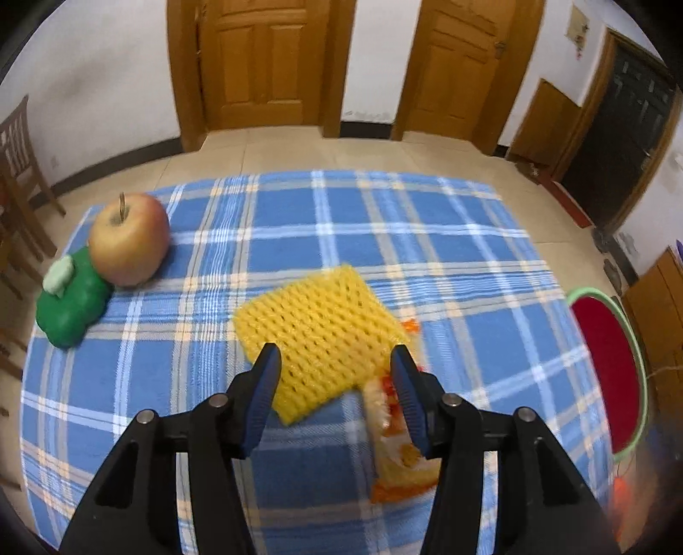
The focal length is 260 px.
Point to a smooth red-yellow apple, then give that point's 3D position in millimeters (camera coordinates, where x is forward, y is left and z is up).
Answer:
(127, 238), at (128, 137, 28)

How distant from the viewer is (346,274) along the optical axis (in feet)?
0.576

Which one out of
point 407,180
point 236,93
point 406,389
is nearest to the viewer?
point 406,389

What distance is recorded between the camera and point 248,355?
0.141m

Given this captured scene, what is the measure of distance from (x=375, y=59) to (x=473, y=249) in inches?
58.28

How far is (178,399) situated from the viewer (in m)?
0.122

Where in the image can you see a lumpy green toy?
(71, 303)

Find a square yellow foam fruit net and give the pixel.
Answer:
(318,337)

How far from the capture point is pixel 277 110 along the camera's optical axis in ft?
4.662

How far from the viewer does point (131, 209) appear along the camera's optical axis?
5.23 inches

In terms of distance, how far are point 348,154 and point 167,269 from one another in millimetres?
1405

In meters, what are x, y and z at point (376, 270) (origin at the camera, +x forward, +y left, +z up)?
(0.192, -0.028, 0.009)

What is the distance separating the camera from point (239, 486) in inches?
3.95

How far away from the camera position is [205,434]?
0.189 ft

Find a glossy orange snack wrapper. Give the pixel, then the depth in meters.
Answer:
(396, 452), 0.103 meters

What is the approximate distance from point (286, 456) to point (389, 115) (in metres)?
1.763

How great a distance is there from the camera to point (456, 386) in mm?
145

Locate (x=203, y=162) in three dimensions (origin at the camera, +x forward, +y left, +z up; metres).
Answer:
(1.224, 0.758, 0.669)

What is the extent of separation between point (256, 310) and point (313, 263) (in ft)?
0.181

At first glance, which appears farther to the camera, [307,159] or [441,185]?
[307,159]

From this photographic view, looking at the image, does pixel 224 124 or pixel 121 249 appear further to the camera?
pixel 224 124
